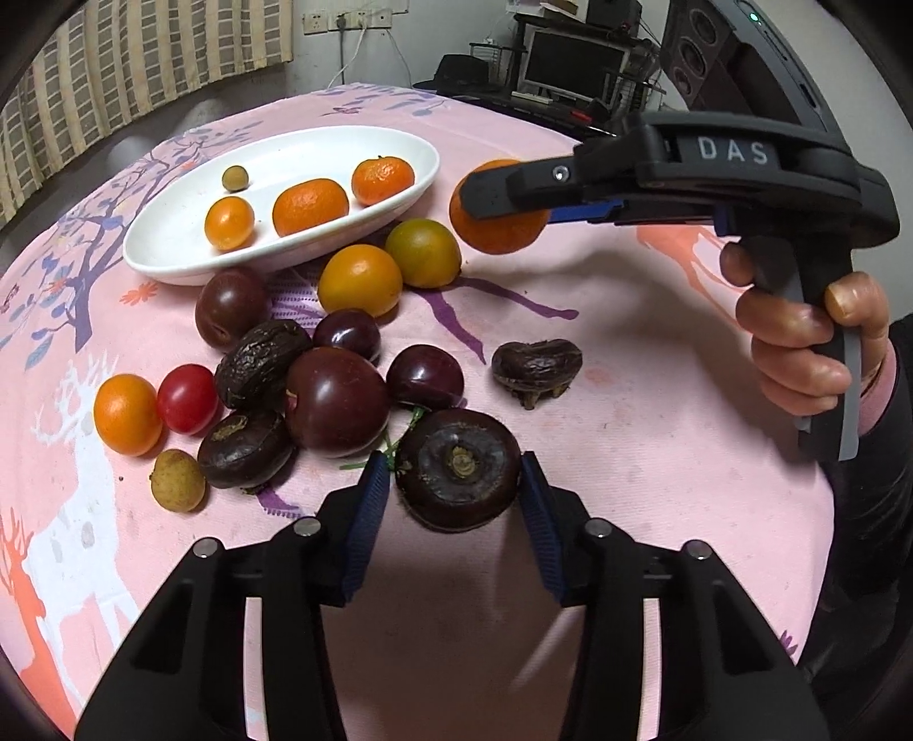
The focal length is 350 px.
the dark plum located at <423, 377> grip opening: 0.03 m
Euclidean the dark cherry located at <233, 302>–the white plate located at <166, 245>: 0.15 m
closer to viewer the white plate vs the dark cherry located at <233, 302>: the dark cherry
